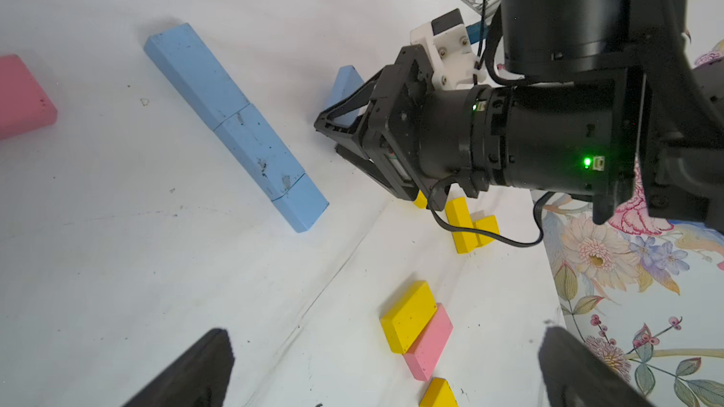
1. Wiping the photo from its left edge toward its right edge, which gets reached sooner, the light blue block seen at (185, 59) or the yellow block seen at (407, 318)?
A: the yellow block
B: the light blue block
B
2. If a robot mixed up left and right and fetched what it thought was the left one of the light blue block seen at (185, 59) and the yellow block seen at (407, 318) in this image, which would it bring, the light blue block seen at (185, 59) or the yellow block seen at (407, 318)?
A: the yellow block
B: the light blue block
A
